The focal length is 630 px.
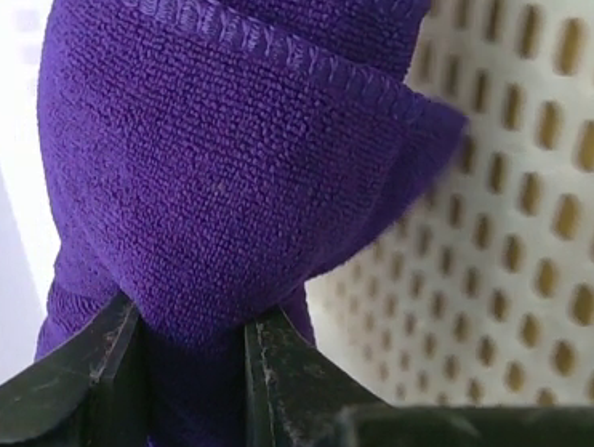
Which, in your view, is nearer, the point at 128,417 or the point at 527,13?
the point at 128,417

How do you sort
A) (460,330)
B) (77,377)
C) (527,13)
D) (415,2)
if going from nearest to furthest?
(77,377), (415,2), (527,13), (460,330)

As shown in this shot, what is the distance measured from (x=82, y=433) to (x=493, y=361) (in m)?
0.12

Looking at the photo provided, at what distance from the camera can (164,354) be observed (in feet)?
0.39

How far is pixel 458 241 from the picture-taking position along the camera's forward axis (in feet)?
0.55

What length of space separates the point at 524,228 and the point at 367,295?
0.262 feet

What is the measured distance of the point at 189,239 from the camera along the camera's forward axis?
107 millimetres

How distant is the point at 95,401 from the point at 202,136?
0.04 m

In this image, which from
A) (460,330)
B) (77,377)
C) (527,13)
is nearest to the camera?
(77,377)

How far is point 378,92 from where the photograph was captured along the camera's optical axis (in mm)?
104

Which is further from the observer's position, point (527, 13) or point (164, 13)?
point (527, 13)

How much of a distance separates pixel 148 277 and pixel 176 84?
1.37 inches

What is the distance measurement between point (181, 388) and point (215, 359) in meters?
0.01

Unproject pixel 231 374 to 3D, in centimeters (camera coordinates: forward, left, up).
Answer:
(12.1, 1.3, -2.9)

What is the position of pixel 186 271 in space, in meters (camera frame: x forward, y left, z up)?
(0.109, 0.020, -0.008)

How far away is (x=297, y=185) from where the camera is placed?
0.347ft

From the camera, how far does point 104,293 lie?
124mm

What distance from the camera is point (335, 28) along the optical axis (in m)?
0.10

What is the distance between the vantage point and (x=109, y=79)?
10.0cm

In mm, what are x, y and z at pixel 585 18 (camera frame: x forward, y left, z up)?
(119, -52, 37)

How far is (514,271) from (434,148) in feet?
0.16

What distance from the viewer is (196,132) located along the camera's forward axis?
0.10 m

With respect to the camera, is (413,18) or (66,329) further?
(66,329)
